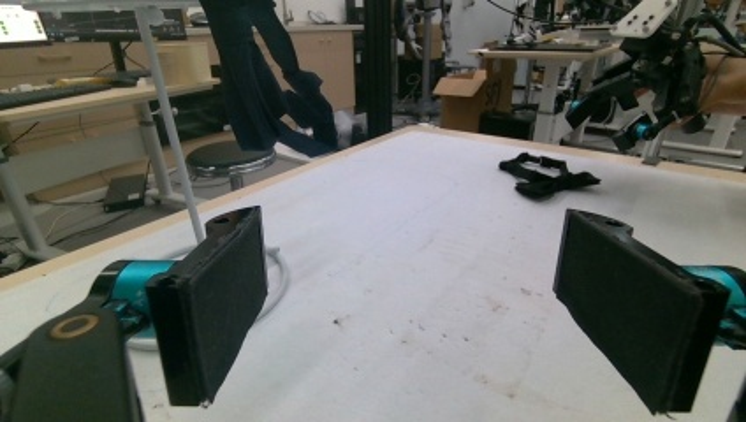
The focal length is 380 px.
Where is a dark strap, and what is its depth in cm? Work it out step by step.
Location: (537, 187)
Edges: (506, 171), (587, 186)
Span in pixels = √((587 - 506)² + (186 - 171)²) = 82 px
True span ≈ 10.2 cm
Depth = focal length × true span / span in pixels = 380 × 10.2 / 82 = 47.3 cm
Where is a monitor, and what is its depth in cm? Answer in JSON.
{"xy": [21, 27], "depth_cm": 129.7}
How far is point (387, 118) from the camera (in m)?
1.582
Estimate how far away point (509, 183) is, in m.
0.493
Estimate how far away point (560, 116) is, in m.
2.029
